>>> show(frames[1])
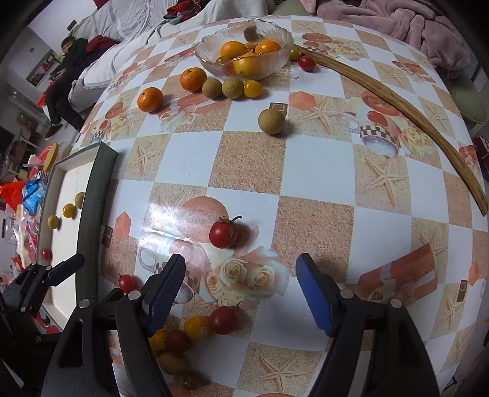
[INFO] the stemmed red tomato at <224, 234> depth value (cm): 13.8
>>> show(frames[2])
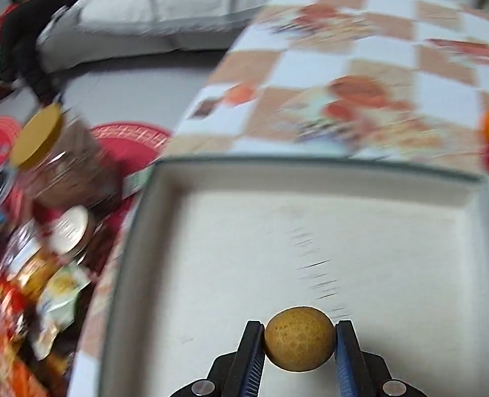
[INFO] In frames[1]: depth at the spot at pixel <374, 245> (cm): 12.5
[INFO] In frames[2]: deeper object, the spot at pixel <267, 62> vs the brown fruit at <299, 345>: spot at pixel <267, 62>
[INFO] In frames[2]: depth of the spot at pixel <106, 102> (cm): 134.0
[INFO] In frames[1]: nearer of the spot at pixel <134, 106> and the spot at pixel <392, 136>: spot at pixel <392, 136>
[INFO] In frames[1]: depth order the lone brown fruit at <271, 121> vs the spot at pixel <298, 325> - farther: lone brown fruit at <271, 121>
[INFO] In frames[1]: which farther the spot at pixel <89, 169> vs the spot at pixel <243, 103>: spot at pixel <89, 169>
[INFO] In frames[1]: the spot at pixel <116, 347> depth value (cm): 15.2
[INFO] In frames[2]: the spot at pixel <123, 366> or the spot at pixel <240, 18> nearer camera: spot at pixel <123, 366>
